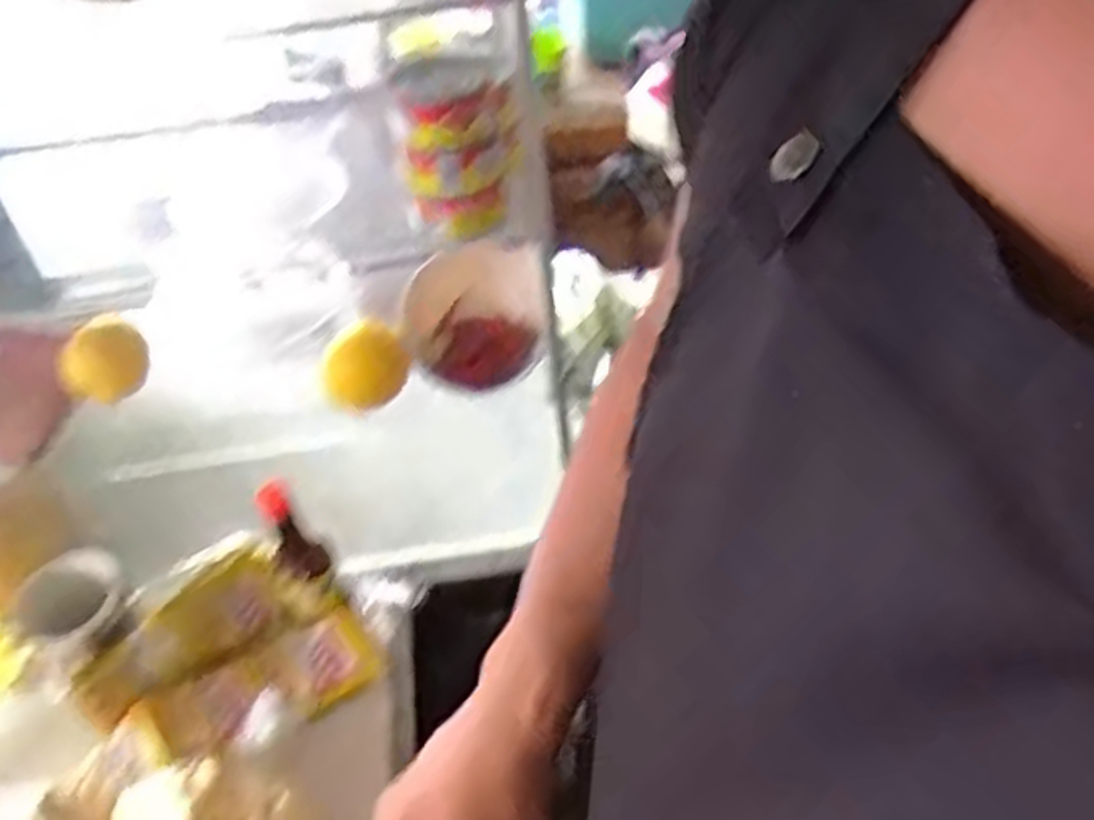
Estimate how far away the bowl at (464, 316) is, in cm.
74.8
